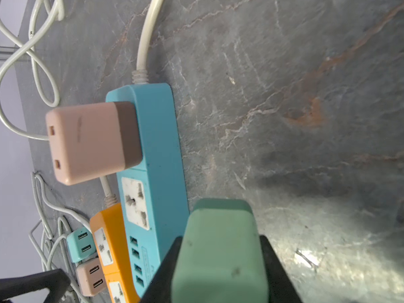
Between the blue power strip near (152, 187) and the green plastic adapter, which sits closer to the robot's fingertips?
the green plastic adapter

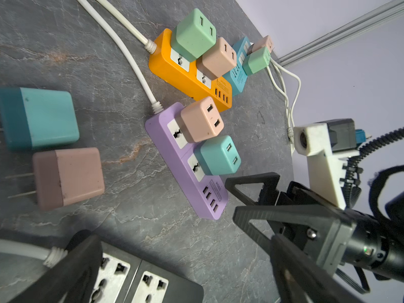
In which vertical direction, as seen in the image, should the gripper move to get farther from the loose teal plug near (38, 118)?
down

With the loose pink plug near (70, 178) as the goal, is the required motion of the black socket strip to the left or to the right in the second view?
left

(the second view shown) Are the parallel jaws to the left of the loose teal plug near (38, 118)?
nope

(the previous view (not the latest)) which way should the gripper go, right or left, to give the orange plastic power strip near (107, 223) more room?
right

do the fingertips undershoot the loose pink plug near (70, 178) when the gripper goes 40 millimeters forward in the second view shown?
yep

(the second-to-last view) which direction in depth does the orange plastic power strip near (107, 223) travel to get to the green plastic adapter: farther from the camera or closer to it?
closer

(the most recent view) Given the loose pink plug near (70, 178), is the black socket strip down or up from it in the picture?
down

